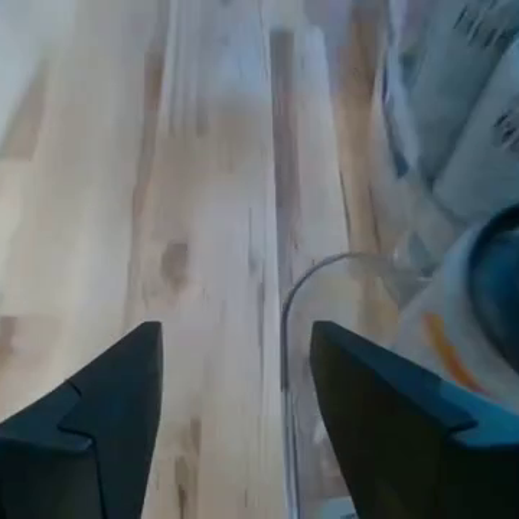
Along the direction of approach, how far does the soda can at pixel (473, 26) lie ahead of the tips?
3.7 in
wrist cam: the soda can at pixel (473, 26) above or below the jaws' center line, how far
3.0 in up
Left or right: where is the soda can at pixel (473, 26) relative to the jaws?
right
